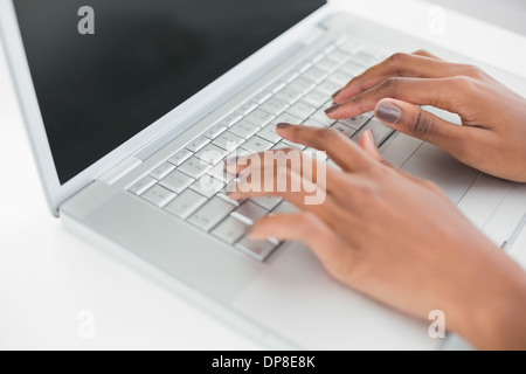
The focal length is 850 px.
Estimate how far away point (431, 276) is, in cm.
46.2
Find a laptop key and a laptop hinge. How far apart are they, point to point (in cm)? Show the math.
Laptop key: pixel (210, 214), depth ≈ 50.9 cm
Laptop hinge: pixel (119, 170), depth ≈ 53.0 cm
Difference in the image plane ≈ 6.4 cm
Depth difference = 53.0 - 50.9 = 2.1 cm
Distance = √(difference in the image plane² + depth difference²) = √(6.4² + 2.1²) = 6.7 cm
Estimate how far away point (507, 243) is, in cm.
52.2
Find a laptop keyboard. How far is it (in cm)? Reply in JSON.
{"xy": [254, 139], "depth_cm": 56.2}
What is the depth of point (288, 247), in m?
0.50
